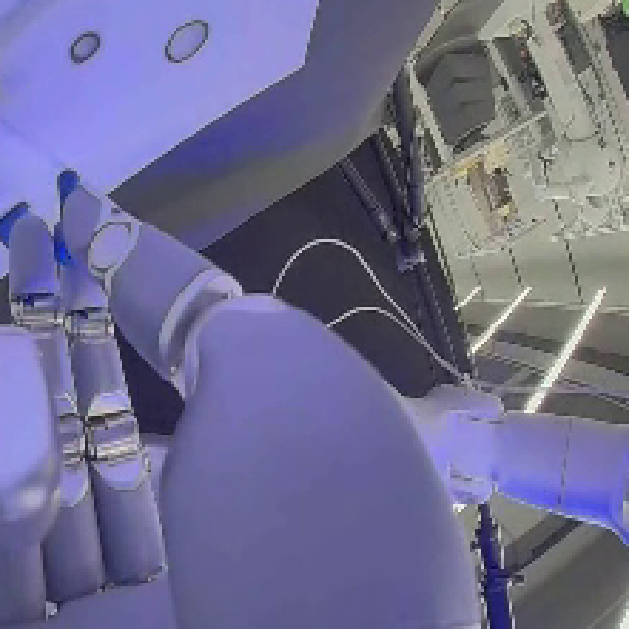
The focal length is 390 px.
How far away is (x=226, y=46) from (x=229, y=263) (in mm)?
497

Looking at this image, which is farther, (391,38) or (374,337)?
(374,337)

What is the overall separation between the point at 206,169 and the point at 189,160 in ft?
0.141

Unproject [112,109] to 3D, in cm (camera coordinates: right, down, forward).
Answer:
(-9.2, -8.3, 16.1)

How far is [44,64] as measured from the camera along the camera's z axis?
107 mm

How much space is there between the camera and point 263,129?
13.15 inches

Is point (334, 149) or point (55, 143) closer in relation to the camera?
point (55, 143)

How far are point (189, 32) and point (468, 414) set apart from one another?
1.407 feet

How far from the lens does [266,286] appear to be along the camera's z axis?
0.678m

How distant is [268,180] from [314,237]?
7.76 inches

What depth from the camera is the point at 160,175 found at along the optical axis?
0.278 meters

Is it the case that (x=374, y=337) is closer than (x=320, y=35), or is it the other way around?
(x=320, y=35)

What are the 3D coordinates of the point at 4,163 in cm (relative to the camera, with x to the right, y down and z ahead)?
(-13.4, -6.0, 13.1)

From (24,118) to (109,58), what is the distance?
4.1 centimetres

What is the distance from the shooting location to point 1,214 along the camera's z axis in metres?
0.158

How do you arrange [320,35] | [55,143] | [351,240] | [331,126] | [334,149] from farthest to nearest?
[351,240] → [334,149] → [331,126] → [320,35] → [55,143]

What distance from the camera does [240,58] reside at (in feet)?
0.664

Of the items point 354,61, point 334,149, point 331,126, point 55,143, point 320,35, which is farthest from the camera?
point 334,149

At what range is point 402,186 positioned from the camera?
0.750 m

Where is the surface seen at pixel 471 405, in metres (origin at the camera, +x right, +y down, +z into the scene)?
(0.193, 0.082, 0.461)

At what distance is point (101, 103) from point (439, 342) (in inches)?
26.30

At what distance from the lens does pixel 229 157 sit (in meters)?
0.342

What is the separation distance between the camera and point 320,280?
2.302 feet
